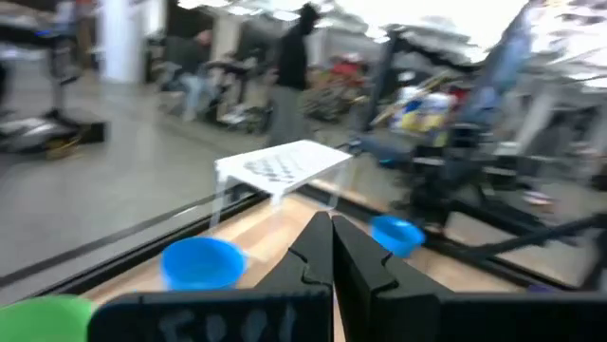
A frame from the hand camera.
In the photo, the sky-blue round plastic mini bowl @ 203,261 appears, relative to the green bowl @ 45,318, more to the right.
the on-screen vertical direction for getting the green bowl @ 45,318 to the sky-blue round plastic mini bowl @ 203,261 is up
